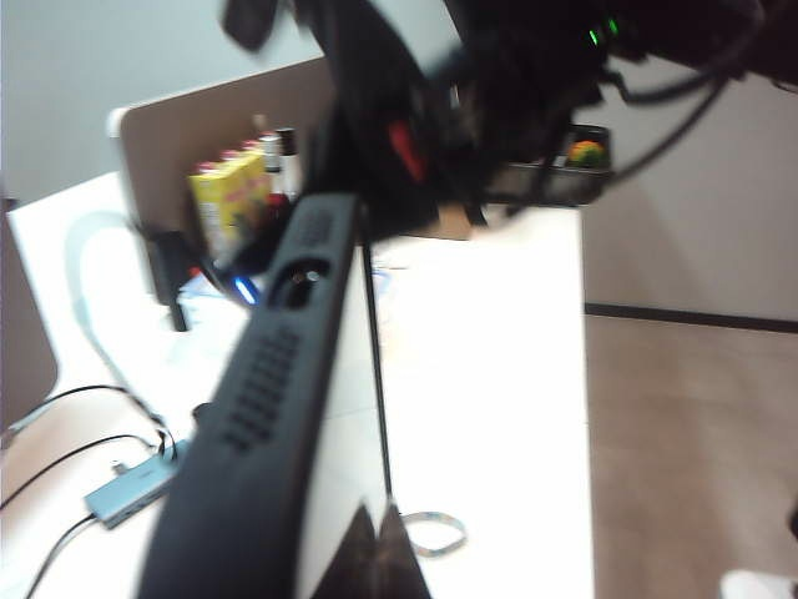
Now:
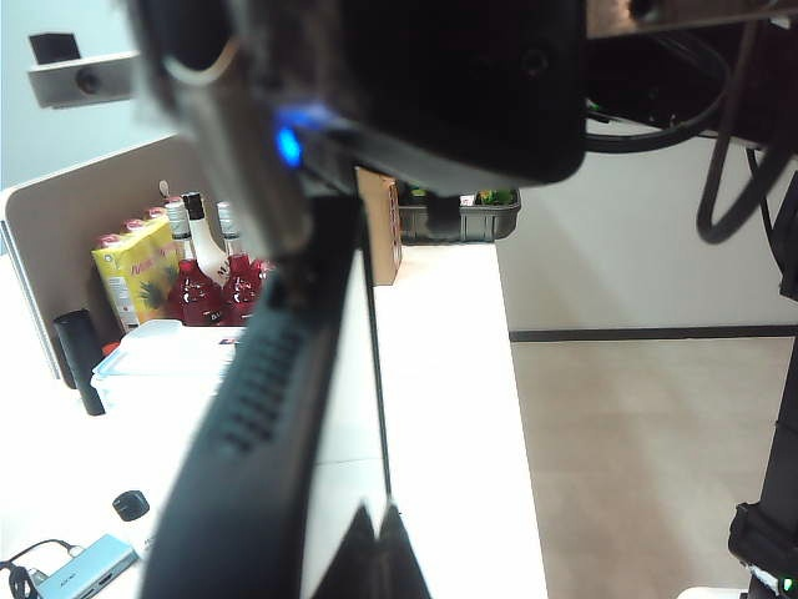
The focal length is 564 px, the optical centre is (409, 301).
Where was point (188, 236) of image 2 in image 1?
[280, 170]
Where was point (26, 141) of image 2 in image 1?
[130, 64]
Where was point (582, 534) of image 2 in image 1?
[627, 510]
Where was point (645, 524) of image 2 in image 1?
[693, 511]
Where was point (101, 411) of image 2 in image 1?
[185, 328]
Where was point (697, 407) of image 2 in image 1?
[767, 402]
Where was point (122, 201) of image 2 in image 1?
[223, 130]
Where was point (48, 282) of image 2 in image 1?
[149, 201]
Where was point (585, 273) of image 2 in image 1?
[667, 250]
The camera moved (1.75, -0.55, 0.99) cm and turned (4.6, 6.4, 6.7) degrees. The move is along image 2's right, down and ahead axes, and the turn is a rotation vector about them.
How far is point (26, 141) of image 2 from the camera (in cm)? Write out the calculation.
In image 1: (130, 64)
Lens distortion: small
Without the rotation = (130, 64) rotated by (-4.6, -6.4, -6.7) degrees = (31, 141)
Shift in x = 31 - 26 = 5 px, too small to triangulate
Depth ≈ 220.6 cm
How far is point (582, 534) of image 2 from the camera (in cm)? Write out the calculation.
In image 1: (627, 510)
Lens distortion: small
Without the rotation = (627, 510) rotated by (-4.6, -6.4, -6.7) degrees = (588, 530)
Shift in x = 588 - 582 = 6 px, too small to triangulate
Depth ≈ 160.4 cm
